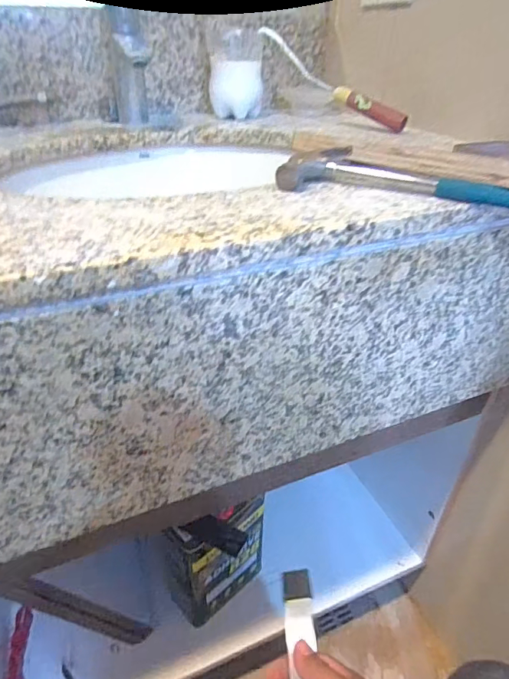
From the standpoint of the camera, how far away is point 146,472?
1.289ft

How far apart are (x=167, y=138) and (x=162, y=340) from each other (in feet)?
1.578

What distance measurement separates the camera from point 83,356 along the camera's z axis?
1.002 ft

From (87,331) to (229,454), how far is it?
0.194 meters

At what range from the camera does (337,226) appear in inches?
13.14

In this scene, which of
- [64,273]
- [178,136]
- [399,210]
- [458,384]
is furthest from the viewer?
[178,136]

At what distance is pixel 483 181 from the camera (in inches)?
14.69

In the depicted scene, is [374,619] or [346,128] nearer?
[346,128]

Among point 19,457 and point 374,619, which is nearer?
point 19,457

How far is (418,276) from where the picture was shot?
0.398 metres

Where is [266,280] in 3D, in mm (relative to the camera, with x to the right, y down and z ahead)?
(9, -45, 333)

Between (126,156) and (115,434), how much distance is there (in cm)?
47.7

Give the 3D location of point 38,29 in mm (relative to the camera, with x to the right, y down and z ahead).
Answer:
(-326, -468, 662)

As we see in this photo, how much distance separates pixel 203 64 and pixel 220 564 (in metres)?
0.862

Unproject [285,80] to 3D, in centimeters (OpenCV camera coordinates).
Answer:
(6.0, -49.8, 84.3)

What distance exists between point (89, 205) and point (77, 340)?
0.136 meters

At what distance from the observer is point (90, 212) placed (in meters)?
0.352

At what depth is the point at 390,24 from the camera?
2.250ft

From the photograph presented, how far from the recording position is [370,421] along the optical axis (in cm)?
49.1

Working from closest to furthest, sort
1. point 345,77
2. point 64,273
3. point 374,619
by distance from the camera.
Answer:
point 64,273 < point 345,77 < point 374,619

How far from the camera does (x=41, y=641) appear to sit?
0.762 meters

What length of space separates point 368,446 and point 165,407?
33.1 cm

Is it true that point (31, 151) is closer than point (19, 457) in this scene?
No
